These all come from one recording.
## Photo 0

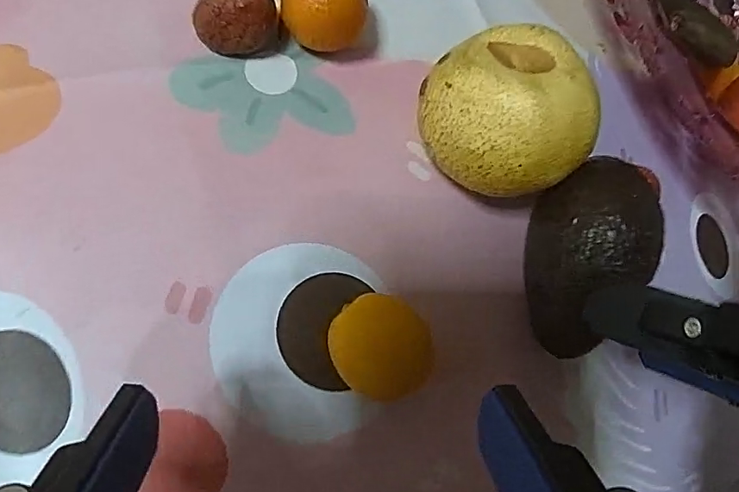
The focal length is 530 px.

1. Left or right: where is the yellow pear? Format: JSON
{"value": "right"}
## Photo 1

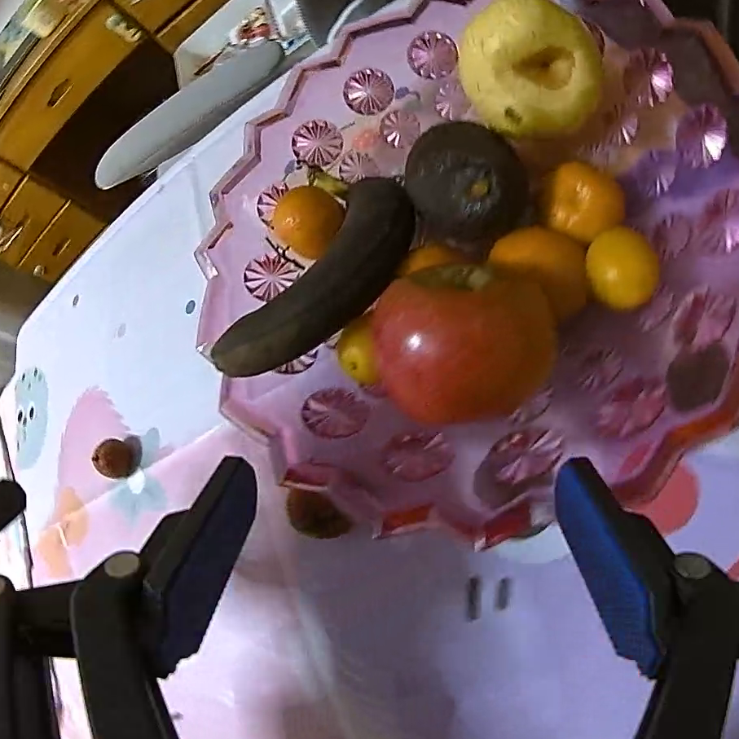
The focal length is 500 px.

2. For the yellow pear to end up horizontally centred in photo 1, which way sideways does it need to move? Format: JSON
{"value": "left"}
